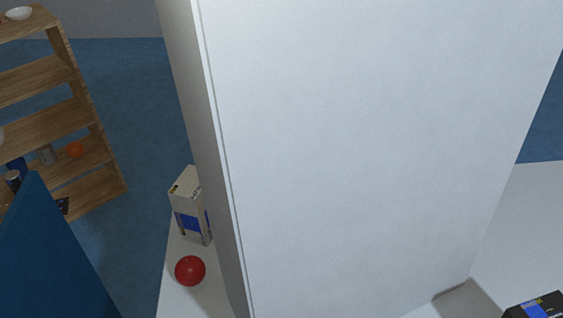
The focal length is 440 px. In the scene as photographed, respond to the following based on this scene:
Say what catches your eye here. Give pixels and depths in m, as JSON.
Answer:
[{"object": "box", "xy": [190, 208], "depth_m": 0.930}]

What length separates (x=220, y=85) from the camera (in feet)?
1.202

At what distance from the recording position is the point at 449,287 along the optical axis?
87.9 centimetres

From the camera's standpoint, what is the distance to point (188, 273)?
0.898 m

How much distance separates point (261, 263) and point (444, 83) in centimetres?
30.4

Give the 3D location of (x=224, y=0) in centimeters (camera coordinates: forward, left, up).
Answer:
(32.4, 4.2, 11.7)

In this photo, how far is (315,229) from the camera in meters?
0.554

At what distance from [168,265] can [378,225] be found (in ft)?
1.808

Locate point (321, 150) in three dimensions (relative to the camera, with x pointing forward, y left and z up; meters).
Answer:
(0.469, -0.042, 0.009)

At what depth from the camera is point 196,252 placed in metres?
1.001

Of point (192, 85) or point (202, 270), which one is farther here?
point (202, 270)

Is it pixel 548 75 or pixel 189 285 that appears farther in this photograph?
pixel 189 285

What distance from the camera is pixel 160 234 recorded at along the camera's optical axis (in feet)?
6.958

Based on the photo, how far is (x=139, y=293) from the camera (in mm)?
1887

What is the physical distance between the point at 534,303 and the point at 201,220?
63.5 cm

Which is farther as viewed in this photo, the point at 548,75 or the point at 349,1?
the point at 548,75

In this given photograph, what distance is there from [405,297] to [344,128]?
0.481 meters

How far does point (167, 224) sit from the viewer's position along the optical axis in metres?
2.162
